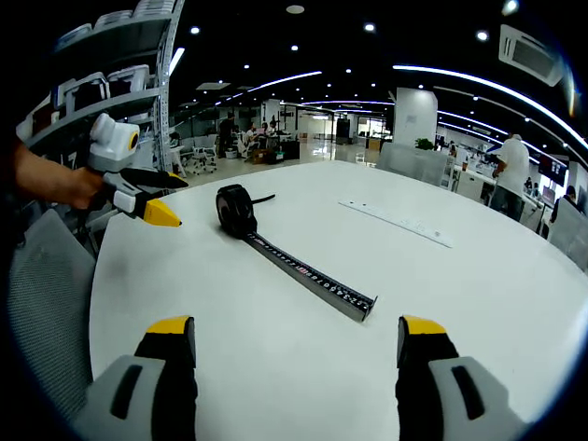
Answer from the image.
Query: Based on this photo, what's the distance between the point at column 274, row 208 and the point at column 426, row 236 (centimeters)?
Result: about 35.1 centimeters
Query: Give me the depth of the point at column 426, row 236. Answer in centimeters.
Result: about 35.7 centimeters
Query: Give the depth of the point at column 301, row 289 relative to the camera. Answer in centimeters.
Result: about 23.8 centimeters
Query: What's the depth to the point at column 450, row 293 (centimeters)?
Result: about 21.0 centimeters
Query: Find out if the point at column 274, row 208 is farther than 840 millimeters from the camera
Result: no
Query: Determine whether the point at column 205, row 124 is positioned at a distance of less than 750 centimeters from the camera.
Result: yes
